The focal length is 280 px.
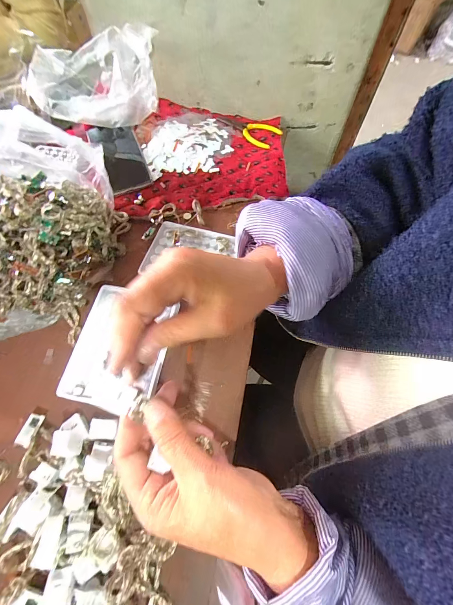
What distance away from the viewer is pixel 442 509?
0.169 metres

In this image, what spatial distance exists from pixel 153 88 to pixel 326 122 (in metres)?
0.319

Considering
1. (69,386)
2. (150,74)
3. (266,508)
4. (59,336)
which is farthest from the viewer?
(150,74)

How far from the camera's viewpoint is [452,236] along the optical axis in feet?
0.613

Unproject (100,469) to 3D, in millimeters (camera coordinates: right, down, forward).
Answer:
(-109, 144, 243)

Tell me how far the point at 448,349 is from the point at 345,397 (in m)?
0.133

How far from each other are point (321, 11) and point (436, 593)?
0.648 m

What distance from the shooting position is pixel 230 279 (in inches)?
7.90

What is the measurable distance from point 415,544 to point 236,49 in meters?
0.618

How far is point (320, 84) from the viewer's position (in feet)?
1.563

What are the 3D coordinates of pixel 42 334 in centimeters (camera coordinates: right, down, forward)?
(-22.1, 3.8, 33.6)

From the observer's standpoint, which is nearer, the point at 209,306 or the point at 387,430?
the point at 209,306

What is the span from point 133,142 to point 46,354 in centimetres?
39.6

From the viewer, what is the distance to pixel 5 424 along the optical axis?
29.5 cm

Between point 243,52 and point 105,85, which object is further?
point 105,85

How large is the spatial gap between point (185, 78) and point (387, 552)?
659 mm

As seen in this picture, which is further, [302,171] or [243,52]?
[302,171]

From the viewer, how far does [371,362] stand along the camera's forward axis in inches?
11.14

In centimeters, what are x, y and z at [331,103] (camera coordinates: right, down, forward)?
(18.7, -35.3, 49.8)

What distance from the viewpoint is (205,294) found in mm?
195

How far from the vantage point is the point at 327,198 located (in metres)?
0.279

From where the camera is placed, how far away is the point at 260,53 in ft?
1.468

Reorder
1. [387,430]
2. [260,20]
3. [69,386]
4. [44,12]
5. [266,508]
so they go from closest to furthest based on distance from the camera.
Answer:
[266,508], [387,430], [69,386], [260,20], [44,12]
